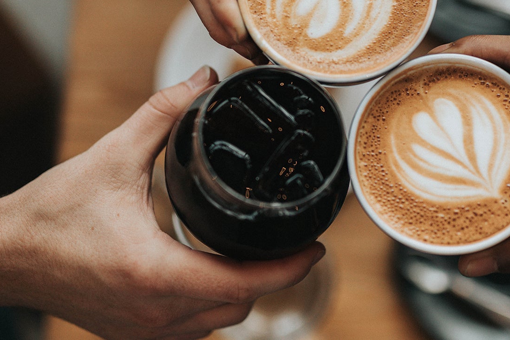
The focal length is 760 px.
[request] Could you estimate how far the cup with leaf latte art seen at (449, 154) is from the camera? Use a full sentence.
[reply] In this image, the depth of the cup with leaf latte art seen at (449, 154) is roughly 37.1 centimeters.
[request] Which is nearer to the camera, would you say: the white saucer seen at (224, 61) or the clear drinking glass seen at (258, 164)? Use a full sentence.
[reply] Looking at the white saucer seen at (224, 61) and the clear drinking glass seen at (258, 164), what sits nearer the lens is the clear drinking glass.
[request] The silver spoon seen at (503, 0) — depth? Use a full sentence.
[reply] From where the picture was taken, the silver spoon seen at (503, 0) is about 53.0 centimeters away.
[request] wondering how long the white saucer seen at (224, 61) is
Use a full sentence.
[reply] The longest side of the white saucer seen at (224, 61) is approximately 12.9 centimeters.
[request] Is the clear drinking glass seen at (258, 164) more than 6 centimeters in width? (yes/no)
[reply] Yes
